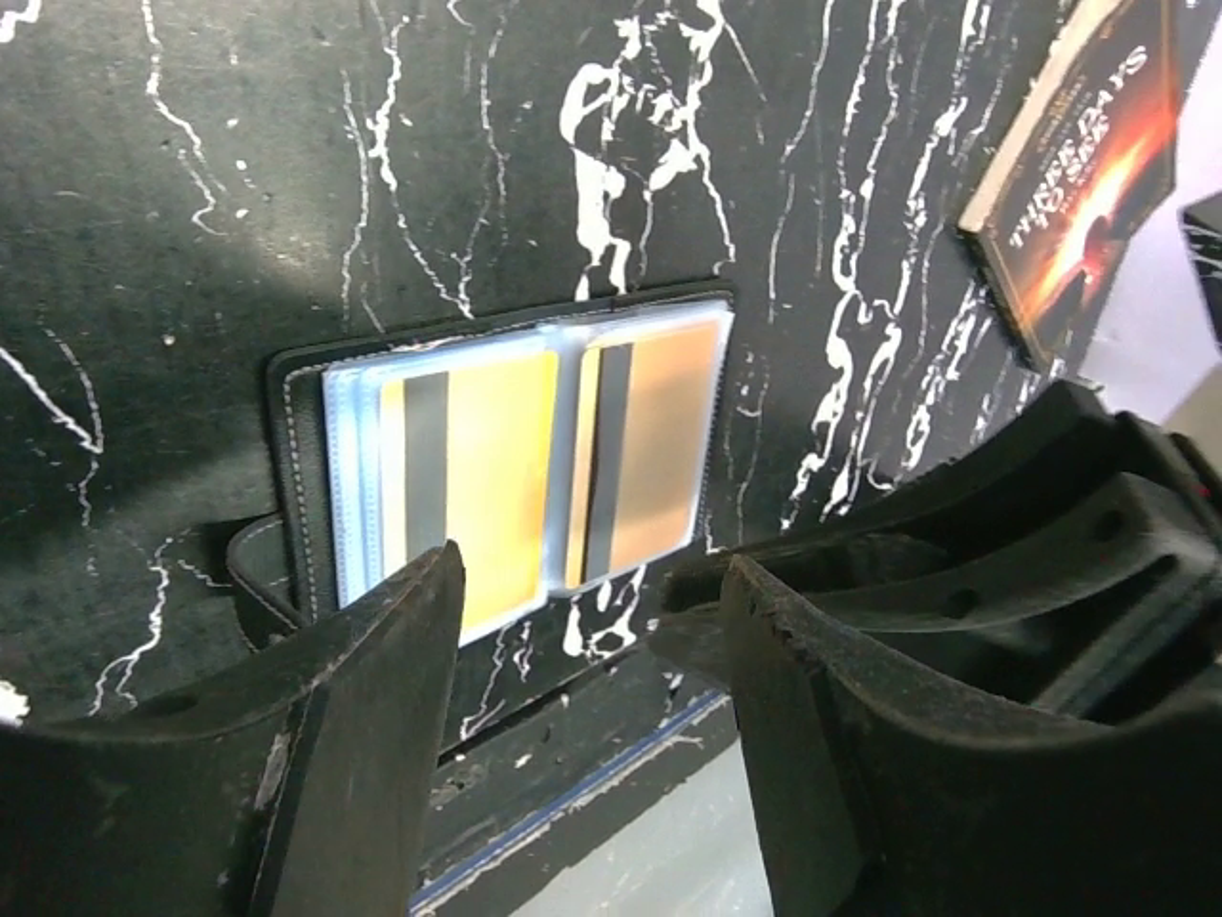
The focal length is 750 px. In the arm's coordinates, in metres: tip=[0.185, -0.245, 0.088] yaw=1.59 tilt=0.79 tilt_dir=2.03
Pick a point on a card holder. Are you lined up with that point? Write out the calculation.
Card holder: pixel (367, 377)
Going straight down, the gripper lands at: (426, 441)
Error right in the image: about -0.013 m
Error up in the image: about 0.021 m
Image right, in the arm's axes = (cos(yaw), sin(yaw)) = (cos(1.59), sin(1.59)) = (-0.019, 1.000)
Image up, in the arm's axes = (-sin(yaw), cos(yaw)) = (-1.000, -0.019)
Move = error right * image right + error up * image up = -0.013 * (-0.019, 1.000) + 0.021 * (-1.000, -0.019) = (-0.021, -0.013) m
Goal = tip + move = (0.185, -0.245) + (-0.021, -0.013) = (0.164, -0.258) m
Distance to move = sqrt((-0.021)^2 + (-0.013)^2) = 0.025 m
Lined up (within 0.02 m)? 0.025 >= 0.02, so no
